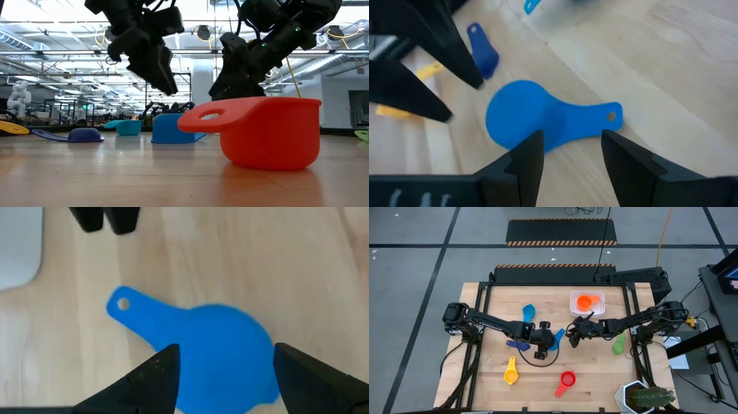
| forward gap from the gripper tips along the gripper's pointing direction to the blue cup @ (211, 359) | 1.3 in |
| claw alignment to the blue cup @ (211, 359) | 0.3 in left, 0.7 in down |
